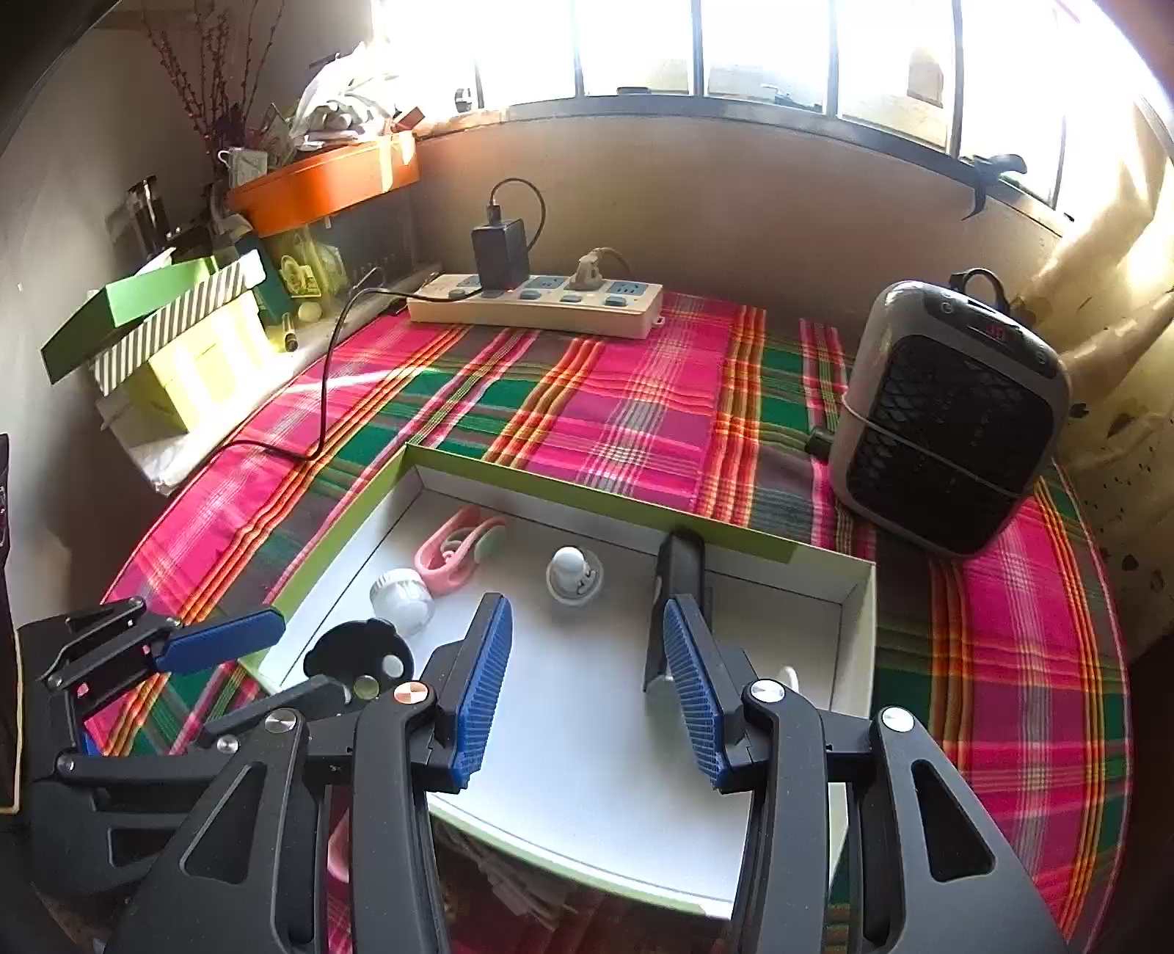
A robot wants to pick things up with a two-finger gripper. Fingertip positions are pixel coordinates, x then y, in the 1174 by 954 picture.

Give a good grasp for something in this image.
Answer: [[513, 604], [638, 564]]

